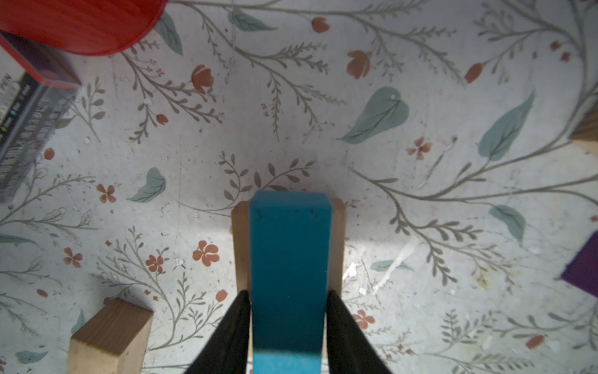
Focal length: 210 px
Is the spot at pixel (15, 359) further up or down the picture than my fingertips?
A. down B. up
A. down
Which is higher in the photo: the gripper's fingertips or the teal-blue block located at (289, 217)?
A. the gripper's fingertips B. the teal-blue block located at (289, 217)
B. the teal-blue block located at (289, 217)
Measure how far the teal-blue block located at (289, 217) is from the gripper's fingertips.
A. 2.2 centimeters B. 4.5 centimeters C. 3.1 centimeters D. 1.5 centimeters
B. 4.5 centimeters
